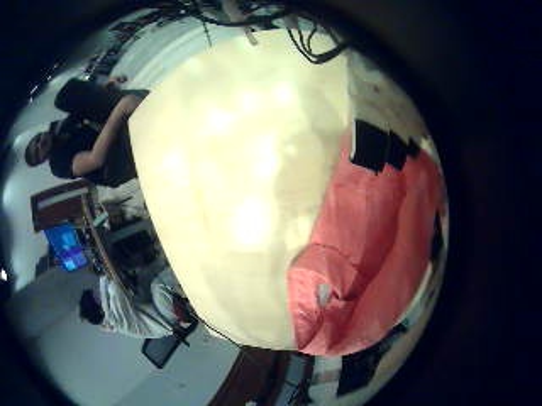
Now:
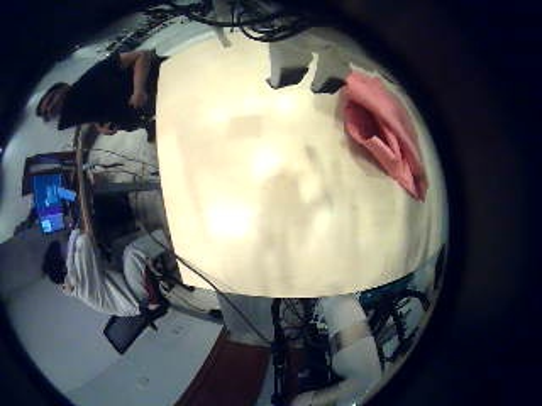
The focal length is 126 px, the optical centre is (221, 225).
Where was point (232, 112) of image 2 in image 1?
[231, 242]
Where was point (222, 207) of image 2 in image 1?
[233, 309]
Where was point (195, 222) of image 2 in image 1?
[213, 311]
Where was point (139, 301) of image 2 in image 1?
[171, 324]
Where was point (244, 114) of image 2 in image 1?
[244, 247]
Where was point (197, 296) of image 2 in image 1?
hidden
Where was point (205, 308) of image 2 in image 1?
hidden
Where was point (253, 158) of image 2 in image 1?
[255, 288]
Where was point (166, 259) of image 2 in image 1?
hidden
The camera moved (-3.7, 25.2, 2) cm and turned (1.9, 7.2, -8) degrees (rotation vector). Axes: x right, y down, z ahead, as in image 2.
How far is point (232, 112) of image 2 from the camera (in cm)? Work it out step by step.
Same point in image 1: (231, 242)
Lens distortion: too large to triangulate
Estimated depth ~ 19.0 cm
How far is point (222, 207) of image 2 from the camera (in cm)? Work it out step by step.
Same point in image 1: (233, 309)
Lens distortion: too large to triangulate
Estimated depth ~ 24.6 cm
